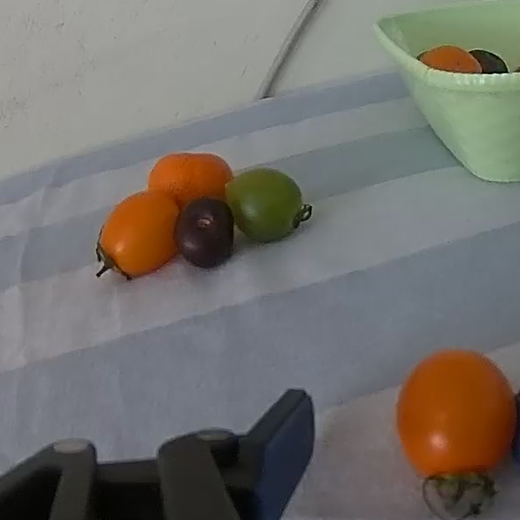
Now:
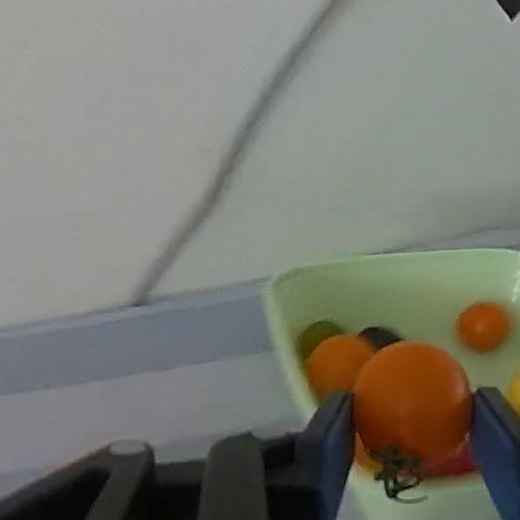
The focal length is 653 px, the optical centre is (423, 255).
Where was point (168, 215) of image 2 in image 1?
[284, 12]
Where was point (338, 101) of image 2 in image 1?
out of view
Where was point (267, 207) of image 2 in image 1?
[373, 0]
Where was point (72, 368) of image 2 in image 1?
[205, 136]
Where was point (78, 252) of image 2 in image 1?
[206, 53]
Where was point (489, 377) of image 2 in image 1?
out of view
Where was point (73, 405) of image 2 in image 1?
hidden
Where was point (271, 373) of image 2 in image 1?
[386, 109]
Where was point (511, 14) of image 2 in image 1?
out of view
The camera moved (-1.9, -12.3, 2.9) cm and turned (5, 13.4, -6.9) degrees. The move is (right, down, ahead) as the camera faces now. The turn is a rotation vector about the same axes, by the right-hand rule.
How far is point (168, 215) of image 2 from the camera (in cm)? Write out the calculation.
Match in image 1: (284, 12)
Lens distortion: too large to triangulate
Depth ~ 37.1 cm
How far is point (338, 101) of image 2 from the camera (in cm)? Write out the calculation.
Match in image 1: out of view, so can't triangulate
Depth ~ 40.1 cm
